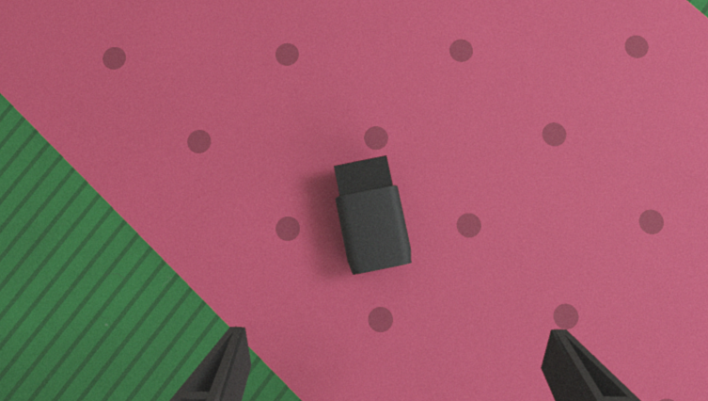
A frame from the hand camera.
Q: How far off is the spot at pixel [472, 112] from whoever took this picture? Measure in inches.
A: approximately 8.3 inches
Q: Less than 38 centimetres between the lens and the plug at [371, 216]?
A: yep
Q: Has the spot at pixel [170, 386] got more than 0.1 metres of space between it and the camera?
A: yep
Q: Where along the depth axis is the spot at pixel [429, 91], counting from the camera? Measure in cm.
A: approximately 21.2 centimetres
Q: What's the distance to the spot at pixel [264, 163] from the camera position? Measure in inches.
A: approximately 8.2 inches
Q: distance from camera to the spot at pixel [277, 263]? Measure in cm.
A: approximately 20.4 centimetres
